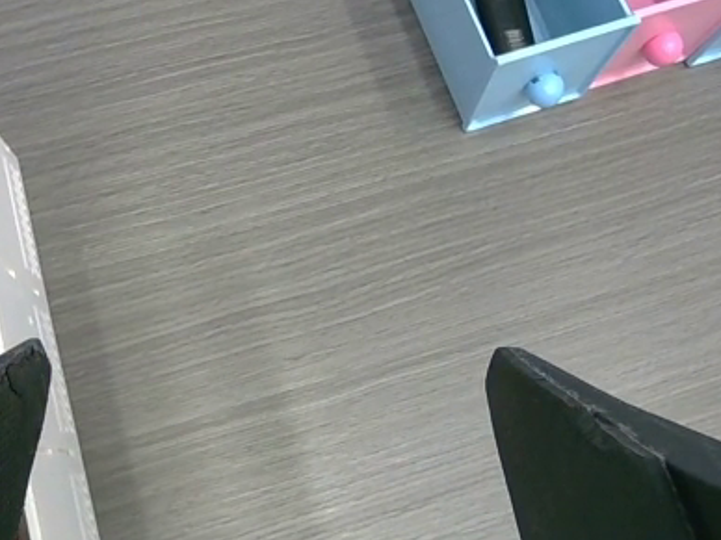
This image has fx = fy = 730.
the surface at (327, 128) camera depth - 407 mm
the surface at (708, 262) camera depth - 416 mm
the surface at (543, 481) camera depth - 124 mm
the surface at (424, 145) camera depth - 412 mm
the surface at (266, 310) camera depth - 375 mm
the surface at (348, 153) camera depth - 405 mm
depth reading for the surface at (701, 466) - 88 mm
